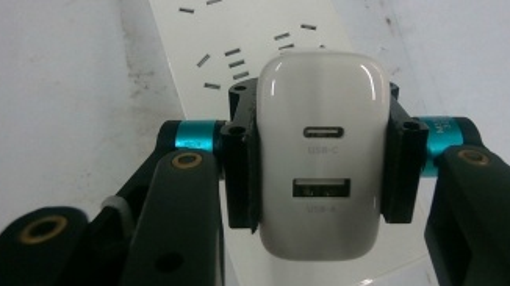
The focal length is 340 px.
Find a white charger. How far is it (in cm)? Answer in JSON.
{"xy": [323, 88], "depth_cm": 8.9}
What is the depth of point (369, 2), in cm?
20.5
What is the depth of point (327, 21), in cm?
16.8
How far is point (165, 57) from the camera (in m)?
0.191
